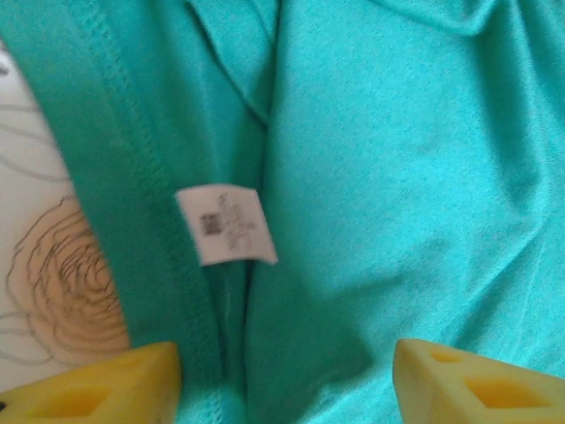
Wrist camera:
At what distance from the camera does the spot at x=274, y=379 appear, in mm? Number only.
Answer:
99
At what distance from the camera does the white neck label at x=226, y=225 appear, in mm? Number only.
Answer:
96
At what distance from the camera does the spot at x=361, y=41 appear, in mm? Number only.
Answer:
109
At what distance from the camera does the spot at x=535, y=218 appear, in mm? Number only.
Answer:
138
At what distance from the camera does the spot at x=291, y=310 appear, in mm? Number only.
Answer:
102
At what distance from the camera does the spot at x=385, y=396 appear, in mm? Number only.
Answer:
115
